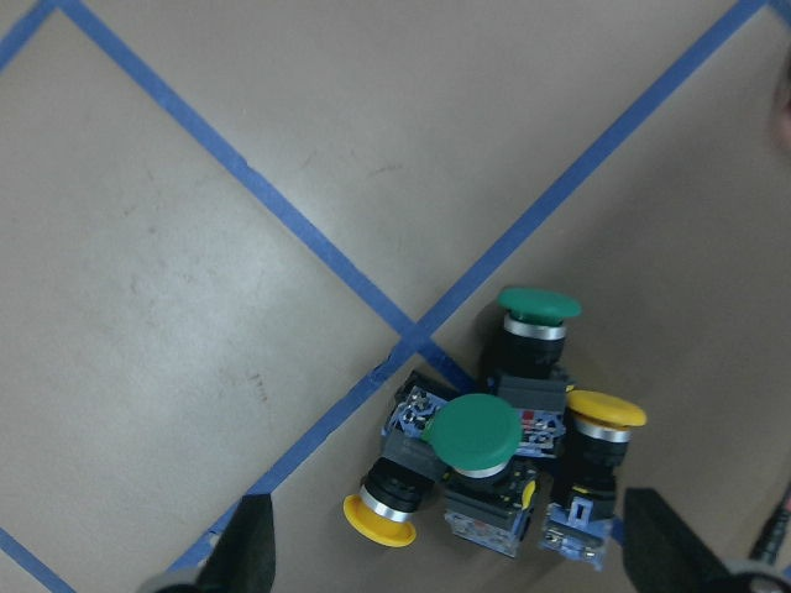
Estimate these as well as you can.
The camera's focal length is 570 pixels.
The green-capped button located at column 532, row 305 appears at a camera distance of 26.0 centimeters.
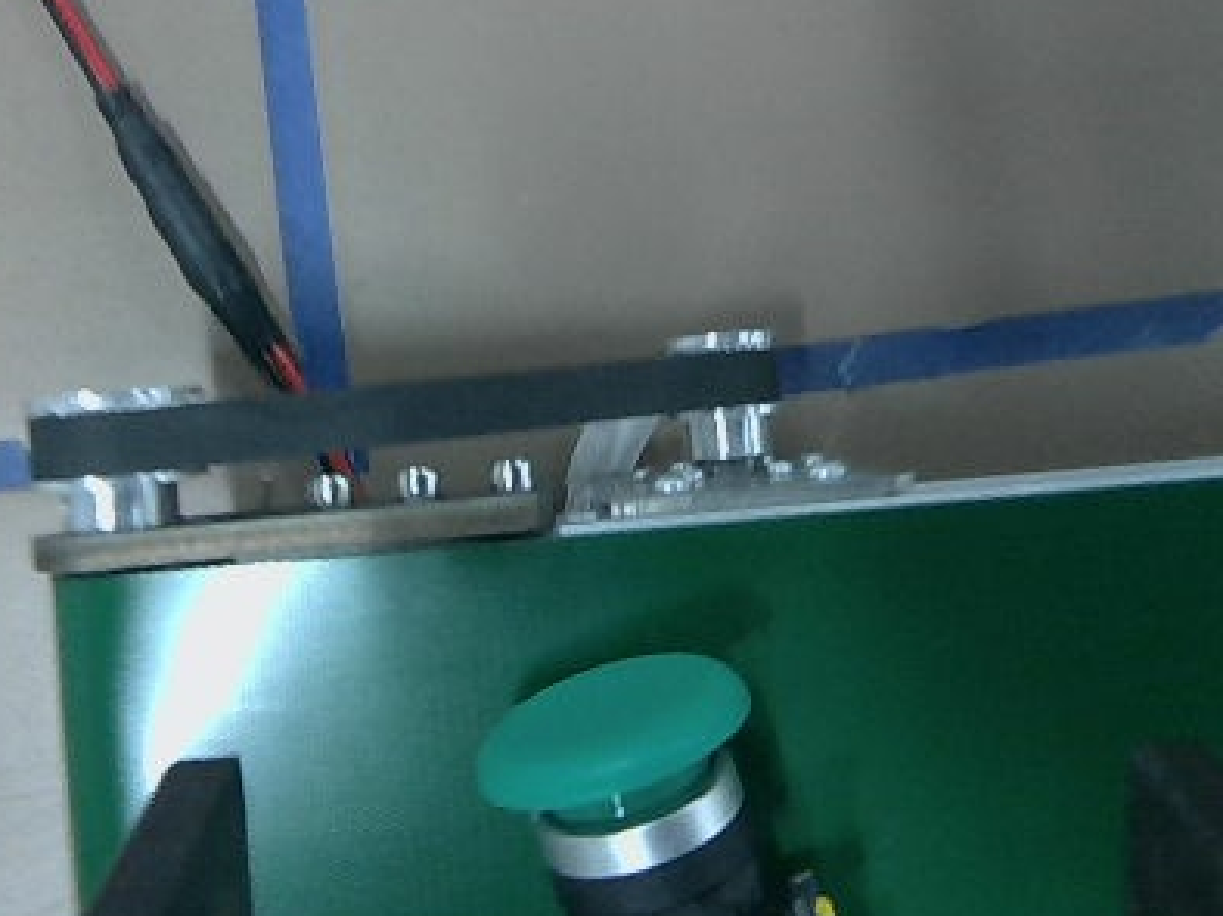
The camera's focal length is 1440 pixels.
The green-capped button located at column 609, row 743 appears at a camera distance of 21.0 centimeters.
